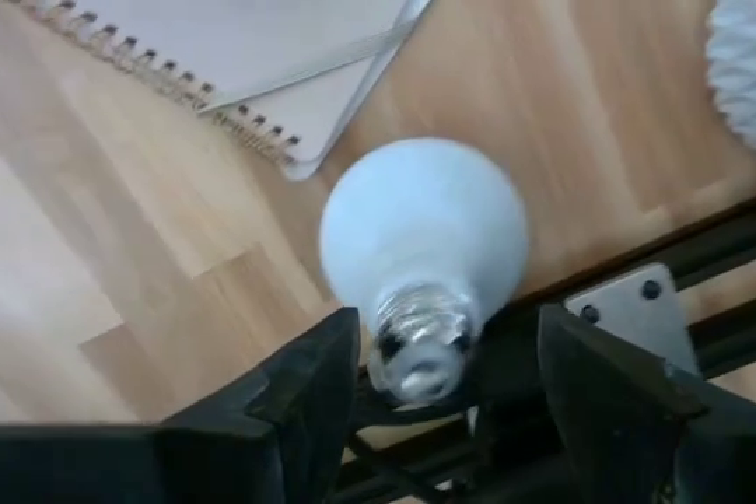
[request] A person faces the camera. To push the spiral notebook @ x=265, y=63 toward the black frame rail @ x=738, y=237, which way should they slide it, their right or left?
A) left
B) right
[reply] A) left
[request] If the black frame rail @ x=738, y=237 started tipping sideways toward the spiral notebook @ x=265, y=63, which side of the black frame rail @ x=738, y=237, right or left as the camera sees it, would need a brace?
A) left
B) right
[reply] A) left
